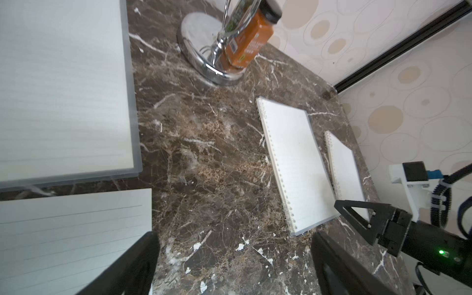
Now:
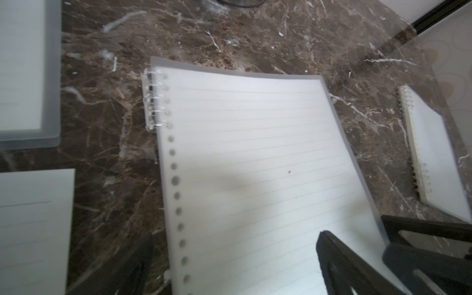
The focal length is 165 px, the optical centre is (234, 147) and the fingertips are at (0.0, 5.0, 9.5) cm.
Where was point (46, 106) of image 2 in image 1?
[134, 155]
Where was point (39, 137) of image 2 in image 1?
[132, 172]
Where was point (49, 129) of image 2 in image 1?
[137, 167]
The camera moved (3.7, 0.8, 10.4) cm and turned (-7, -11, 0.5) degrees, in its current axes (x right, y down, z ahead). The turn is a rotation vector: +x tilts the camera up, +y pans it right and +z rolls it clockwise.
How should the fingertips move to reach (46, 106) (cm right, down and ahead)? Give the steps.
In image 1: (134, 155)
Lens distortion: small
Without the rotation = (134, 155) rotated by (7, 11, -0.5) degrees = (173, 136)
Disparity in x = 173 - 46 = 127 px
Pixels from centre = 173 - 234 = -61 px
Depth = (focal length × move right - pixels from centre × move ahead) / disparity = (165 × 3.7 - (-61) × 10.4) / 127 = (610.5 - (-634.4)) / 127 = 1244.9 / 127 = 9.8 cm
Right of the camera = (x - centre x) × depth / focal length = (46 - 234) × 9.8 / 165 = -11.2 cm
Down from the camera = (y - centre y) × depth / focal length = (106 - 147) × 9.8 / 165 = -2.4 cm
From the fingertips = (right, down, depth) - fingertips = (-11.2, -2.4, 9.8) - (0.0, 5.0, 9.5) = (-11.2, -7.4, 0.3) cm
Between the fingers? no
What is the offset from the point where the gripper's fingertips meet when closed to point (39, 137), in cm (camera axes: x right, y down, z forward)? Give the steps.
In image 1: (132, 172)
Lens distortion: small
Without the rotation = (132, 172) rotated by (7, 11, -0.5) degrees = (172, 151)
Disparity in x = 172 - 39 = 133 px
Pixels from centre = 172 - 234 = -62 px
Depth = (focal length × move right - pixels from centre × move ahead) / disparity = (165 × 3.7 - (-62) × 10.4) / 133 = (610.5 - (-644.8)) / 133 = 1255.3 / 133 = 9.4 cm
Right of the camera = (x - centre x) × depth / focal length = (39 - 234) × 9.4 / 165 = -11.1 cm
Down from the camera = (y - centre y) × depth / focal length = (137 - 147) × 9.4 / 165 = -0.6 cm
From the fingertips = (right, down, depth) - fingertips = (-11.1, -0.6, 9.4) - (0.0, 5.0, 9.5) = (-11.1, -5.6, -0.1) cm
Between the fingers? no
